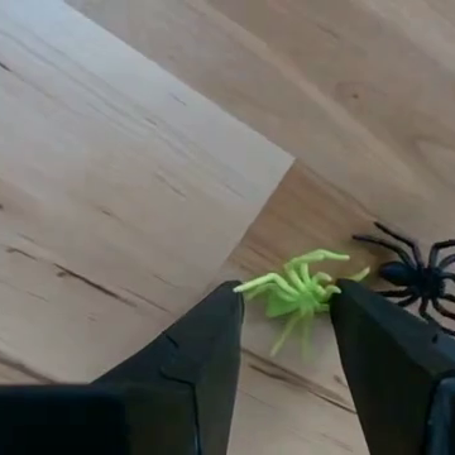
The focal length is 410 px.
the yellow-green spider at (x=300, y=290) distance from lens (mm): 106
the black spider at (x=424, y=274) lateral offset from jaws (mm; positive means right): 33
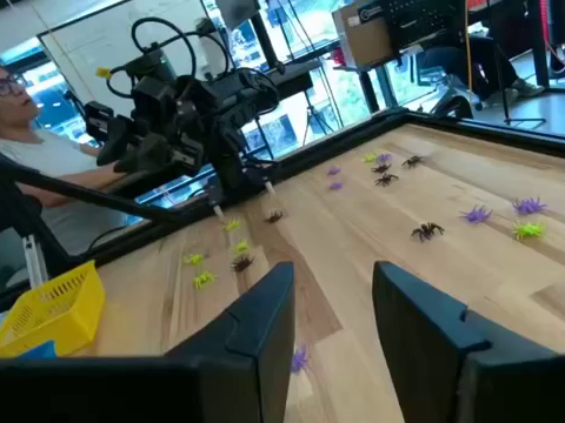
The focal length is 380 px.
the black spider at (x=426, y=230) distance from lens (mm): 420
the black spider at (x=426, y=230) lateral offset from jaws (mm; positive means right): 126
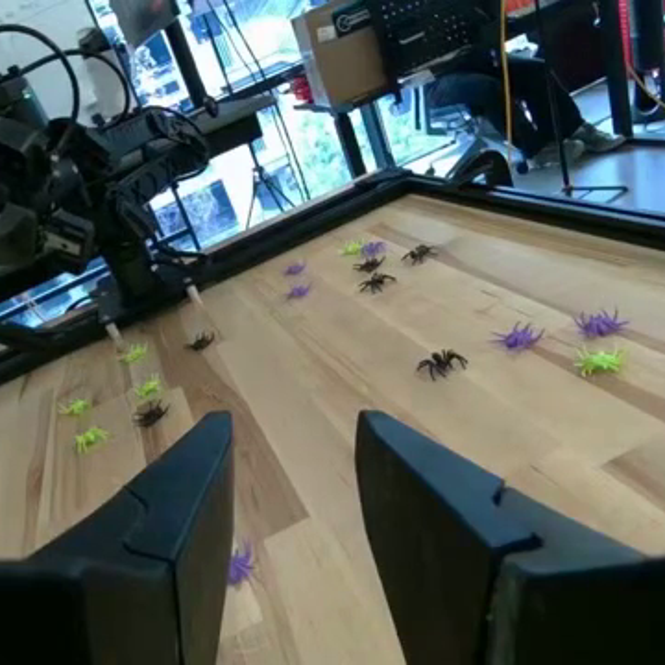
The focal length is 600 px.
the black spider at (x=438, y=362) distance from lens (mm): 421
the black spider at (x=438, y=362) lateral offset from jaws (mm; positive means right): 125
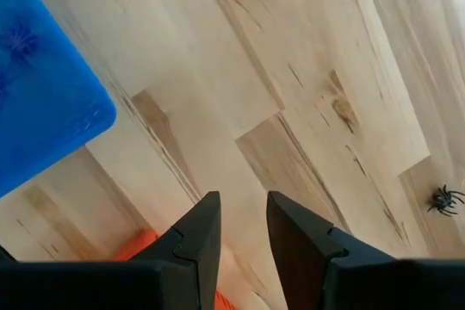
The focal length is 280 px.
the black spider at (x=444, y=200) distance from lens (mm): 244
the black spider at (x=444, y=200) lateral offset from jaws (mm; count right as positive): 187
